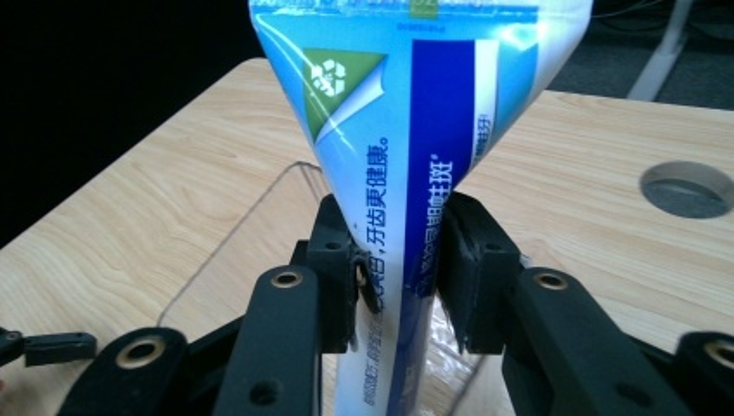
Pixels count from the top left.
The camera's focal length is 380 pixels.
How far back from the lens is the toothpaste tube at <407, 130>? 7.3 cm
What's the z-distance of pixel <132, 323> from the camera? 28.7 cm
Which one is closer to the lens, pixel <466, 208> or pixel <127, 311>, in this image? Pixel <466, 208>
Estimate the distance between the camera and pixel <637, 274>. 21.0 cm
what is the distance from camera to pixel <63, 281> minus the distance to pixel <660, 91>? -86.2 cm
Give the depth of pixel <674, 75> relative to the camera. 123.5 cm
